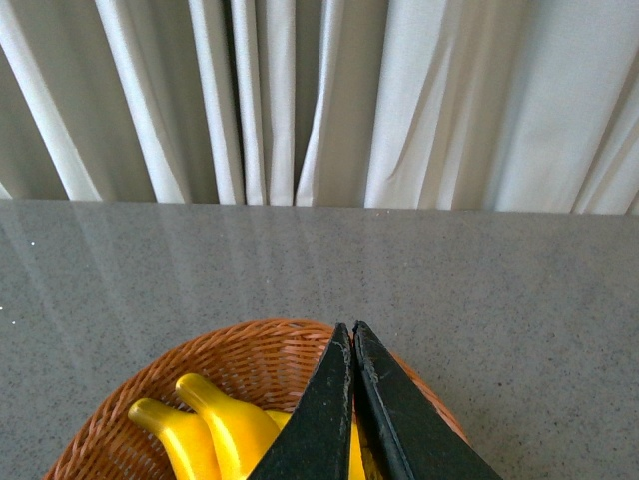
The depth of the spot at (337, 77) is 0.47 metres.
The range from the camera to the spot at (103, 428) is 0.24 metres.
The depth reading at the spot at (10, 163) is 0.59 metres.
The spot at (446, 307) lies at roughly 0.41 metres from the camera.
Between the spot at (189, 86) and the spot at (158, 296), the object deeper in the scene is the spot at (189, 86).
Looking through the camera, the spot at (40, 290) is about 0.43 metres away.
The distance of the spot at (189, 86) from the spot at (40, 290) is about 0.30 metres.
